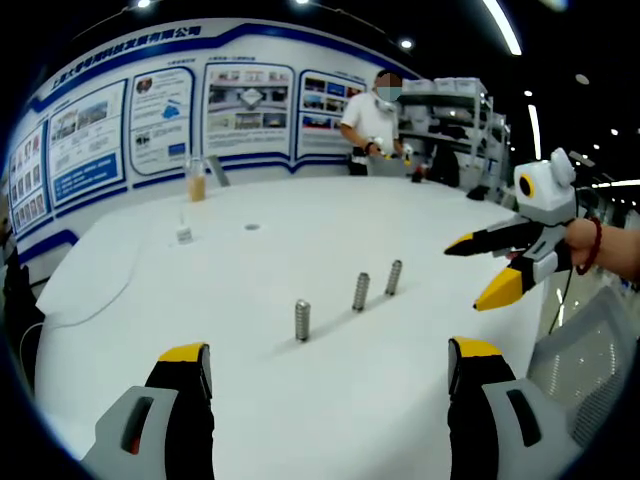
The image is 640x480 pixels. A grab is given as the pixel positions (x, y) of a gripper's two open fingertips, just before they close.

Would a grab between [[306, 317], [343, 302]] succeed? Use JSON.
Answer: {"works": false, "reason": "finger_hits_object"}

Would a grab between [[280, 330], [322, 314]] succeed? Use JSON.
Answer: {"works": true}

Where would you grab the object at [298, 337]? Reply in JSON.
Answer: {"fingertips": [[280, 317], [326, 329]]}

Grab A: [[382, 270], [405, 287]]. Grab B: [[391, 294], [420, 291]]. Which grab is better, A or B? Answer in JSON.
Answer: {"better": "A", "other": "misses"}

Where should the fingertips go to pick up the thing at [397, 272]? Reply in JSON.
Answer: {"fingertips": [[381, 275], [406, 281]]}

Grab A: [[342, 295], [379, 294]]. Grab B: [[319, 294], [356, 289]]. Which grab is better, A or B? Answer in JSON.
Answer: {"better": "A", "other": "finger_hits_object"}

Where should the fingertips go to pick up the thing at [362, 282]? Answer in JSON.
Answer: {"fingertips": [[345, 295], [375, 293]]}

